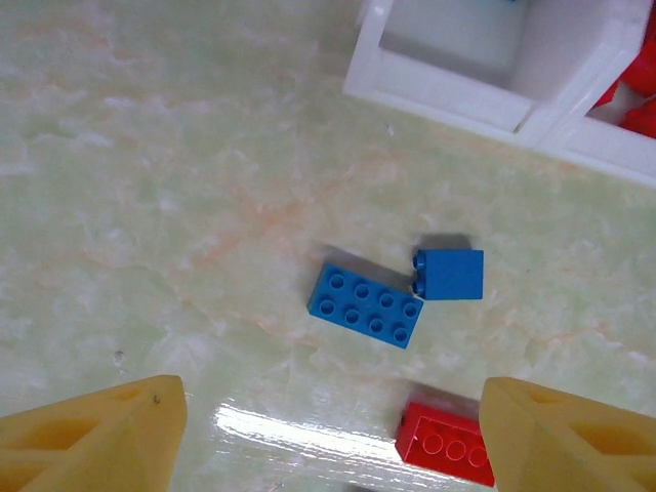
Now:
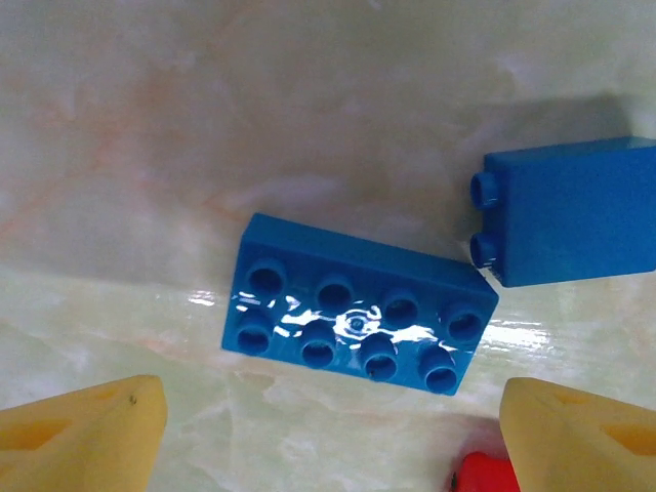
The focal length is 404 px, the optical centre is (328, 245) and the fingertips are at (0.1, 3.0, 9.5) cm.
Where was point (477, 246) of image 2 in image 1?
[415, 284]
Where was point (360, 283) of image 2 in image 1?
[372, 288]
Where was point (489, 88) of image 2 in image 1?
[419, 225]
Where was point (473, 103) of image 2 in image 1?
[414, 229]
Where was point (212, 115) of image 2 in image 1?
[316, 220]
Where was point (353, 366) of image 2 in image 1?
[365, 326]
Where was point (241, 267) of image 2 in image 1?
[327, 276]
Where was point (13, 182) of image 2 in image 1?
[223, 235]
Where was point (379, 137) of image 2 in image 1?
[379, 237]
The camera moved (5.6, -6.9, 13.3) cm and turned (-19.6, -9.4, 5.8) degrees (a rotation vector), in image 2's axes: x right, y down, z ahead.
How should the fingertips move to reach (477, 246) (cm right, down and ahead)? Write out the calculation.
Match in image 1: (415, 284)
Lens distortion: small
With the camera's turn undone = (415, 284) rotated by (19.6, 9.4, -5.8) degrees = (488, 128)
Parallax in y = 128 - 246 = -118 px
Pixels from centre = 128 - 245 = -117 px
Depth = (focal length × move down - pixels from centre × move ahead) / parallax = (404 × (-6.9) - (-117) × 13.3) / (-118) = (-2787.6 - (-1556.1)) / (-118) = -1231.5 / (-118) = 10.4 cm
Right of the camera = (x - centre x) × depth / focal length = (477 - 328) × 10.4 / 404 = 3.8 cm
Down from the camera = (y - centre y) × depth / focal length = (246 - 245) × 10.4 / 404 = 0.0 cm
Offset = (right, down, depth) - fingertips = (3.8, 0.0, 10.4) - (0.1, 3.0, 9.5) = (3.7, -3.0, 0.9) cm
Between the fingers? no
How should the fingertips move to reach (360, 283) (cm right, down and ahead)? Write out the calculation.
Match in image 1: (372, 288)
Lens distortion: small
With the camera's turn undone = (372, 288) rotated by (19.6, 9.4, -5.8) degrees = (441, 138)
Parallax in y = 138 - 283 = -145 px
Pixels from centre = 138 - 245 = -107 px
Depth = (focal length × move down - pixels from centre × move ahead) / parallax = (404 × (-6.9) - (-107) × 13.3) / (-145) = (-2787.6 - (-1423.1)) / (-145) = -1364.5 / (-145) = 9.4 cm
Right of the camera = (x - centre x) × depth / focal length = (360 - 328) × 9.4 / 404 = 0.7 cm
Down from the camera = (y - centre y) × depth / focal length = (283 - 245) × 9.4 / 404 = 0.9 cm
Offset = (right, down, depth) - fingertips = (0.7, 0.9, 9.4) - (0.1, 3.0, 9.5) = (0.6, -2.1, -0.1) cm
Between the fingers? no
